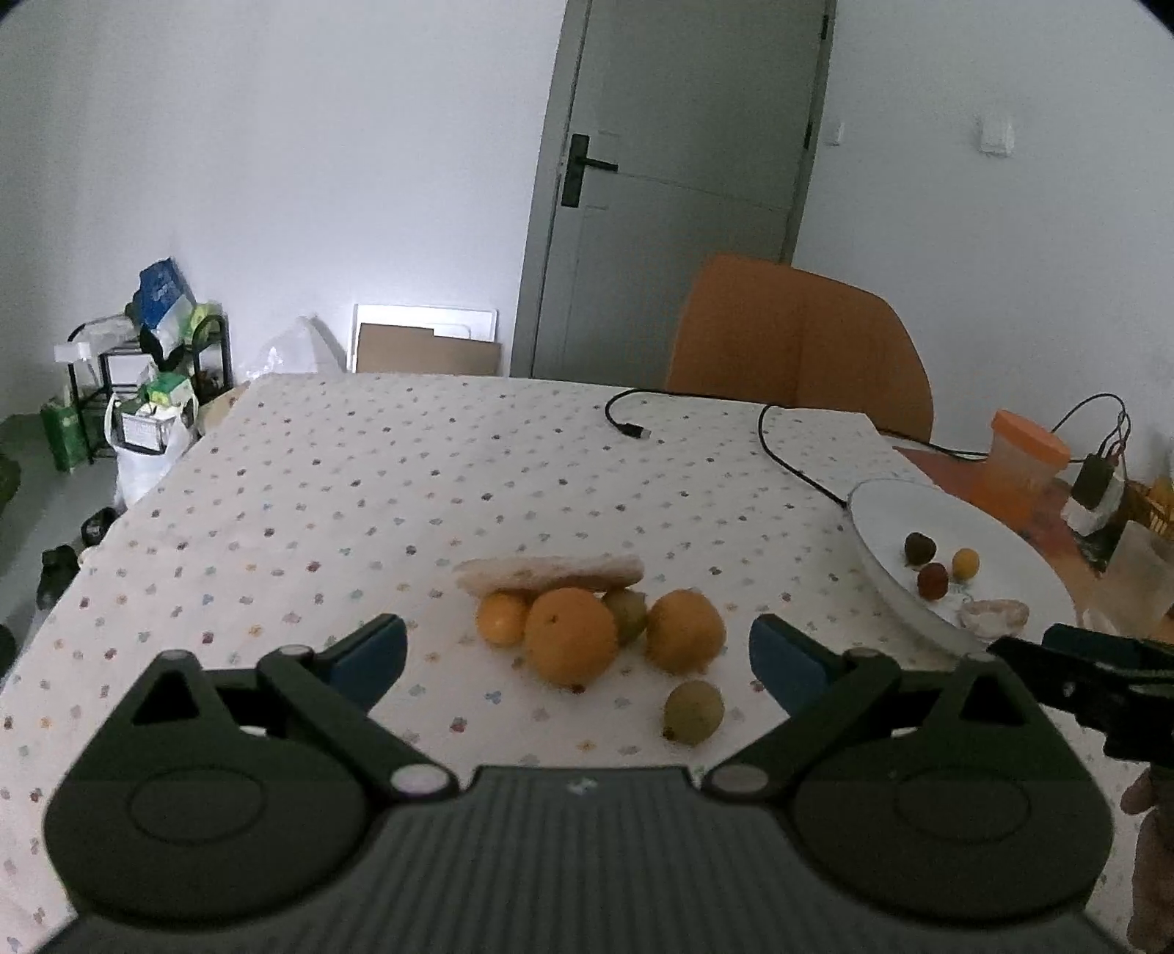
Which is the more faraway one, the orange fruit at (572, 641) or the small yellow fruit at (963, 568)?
The small yellow fruit
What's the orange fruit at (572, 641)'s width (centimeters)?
Approx. 3.9 cm
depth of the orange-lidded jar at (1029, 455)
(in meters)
Approx. 0.408 m
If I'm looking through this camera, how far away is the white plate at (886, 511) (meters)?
Approx. 0.372 m
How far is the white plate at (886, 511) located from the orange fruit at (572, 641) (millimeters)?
Approx. 286 mm
